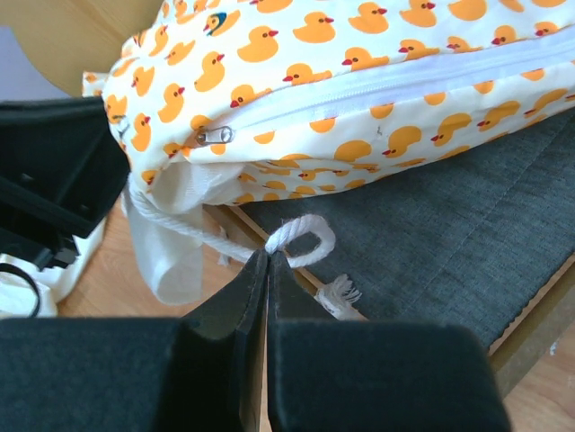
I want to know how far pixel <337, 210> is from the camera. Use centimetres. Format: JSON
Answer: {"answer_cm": 28.3}
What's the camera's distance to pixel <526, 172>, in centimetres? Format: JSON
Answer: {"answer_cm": 23.0}
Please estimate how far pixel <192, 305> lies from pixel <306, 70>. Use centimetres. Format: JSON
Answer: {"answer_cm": 32.0}
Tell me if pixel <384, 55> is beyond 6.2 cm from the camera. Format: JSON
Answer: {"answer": true}
